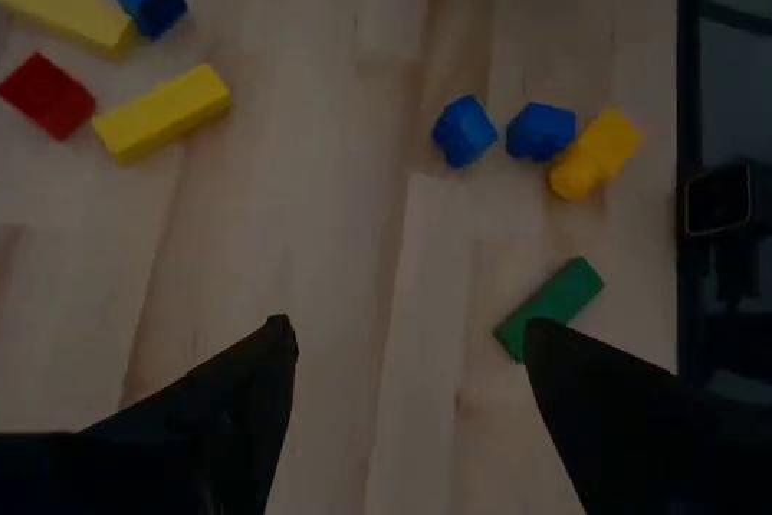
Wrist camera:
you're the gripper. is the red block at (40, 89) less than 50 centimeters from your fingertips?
Yes.
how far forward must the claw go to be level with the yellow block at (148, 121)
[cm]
About 17.5 centimeters.
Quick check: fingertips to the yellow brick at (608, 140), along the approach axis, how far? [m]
Still 0.207 meters.
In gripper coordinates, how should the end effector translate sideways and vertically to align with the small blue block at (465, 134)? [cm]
You'd move 4.3 centimeters right and 3.1 centimeters up.
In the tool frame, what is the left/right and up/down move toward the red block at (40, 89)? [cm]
Move 18.9 centimeters left and 5.7 centimeters up.
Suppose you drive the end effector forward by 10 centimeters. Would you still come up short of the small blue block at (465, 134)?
Yes.
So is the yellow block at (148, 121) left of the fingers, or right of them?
Easy: left.
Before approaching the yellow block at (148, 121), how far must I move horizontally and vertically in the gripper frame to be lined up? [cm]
You'd move 13.8 centimeters left and 4.0 centimeters up.
